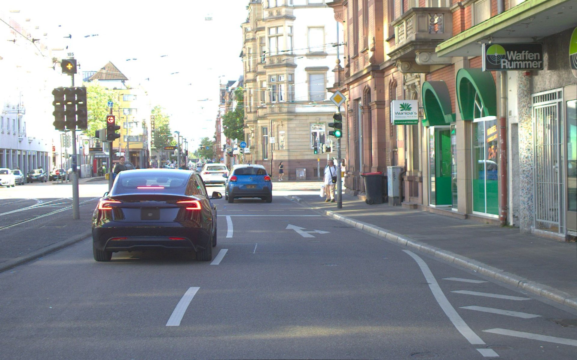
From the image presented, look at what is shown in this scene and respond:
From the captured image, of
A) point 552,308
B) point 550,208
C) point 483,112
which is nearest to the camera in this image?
point 552,308

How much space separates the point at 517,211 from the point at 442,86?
5.82m

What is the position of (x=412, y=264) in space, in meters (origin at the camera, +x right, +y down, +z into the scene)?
(1.93, 1.34, 15.73)

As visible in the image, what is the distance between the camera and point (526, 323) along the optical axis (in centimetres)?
998

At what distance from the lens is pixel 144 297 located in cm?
1178

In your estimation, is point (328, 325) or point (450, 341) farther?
point (328, 325)

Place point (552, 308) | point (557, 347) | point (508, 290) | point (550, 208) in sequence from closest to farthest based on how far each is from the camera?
point (557, 347), point (552, 308), point (508, 290), point (550, 208)

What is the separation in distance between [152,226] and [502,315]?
625 centimetres

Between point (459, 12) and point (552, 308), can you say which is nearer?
point (552, 308)

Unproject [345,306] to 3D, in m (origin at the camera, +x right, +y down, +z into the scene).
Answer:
(0.63, 1.39, 11.05)

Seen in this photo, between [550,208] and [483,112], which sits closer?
[550,208]

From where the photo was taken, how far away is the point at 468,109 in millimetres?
25198

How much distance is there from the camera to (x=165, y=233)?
14974 millimetres

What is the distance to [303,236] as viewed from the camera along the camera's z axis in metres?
22.0

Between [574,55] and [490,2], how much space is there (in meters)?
6.33

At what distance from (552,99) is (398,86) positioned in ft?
53.2

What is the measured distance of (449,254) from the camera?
16.9 metres

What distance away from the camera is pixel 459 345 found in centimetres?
865

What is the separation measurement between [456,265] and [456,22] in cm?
1160

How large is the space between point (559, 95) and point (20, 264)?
34.5 feet

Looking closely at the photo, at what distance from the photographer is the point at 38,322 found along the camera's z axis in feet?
32.3

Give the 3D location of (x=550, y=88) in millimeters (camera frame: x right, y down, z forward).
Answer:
(4911, -1620, 19135)

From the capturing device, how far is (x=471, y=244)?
1850cm
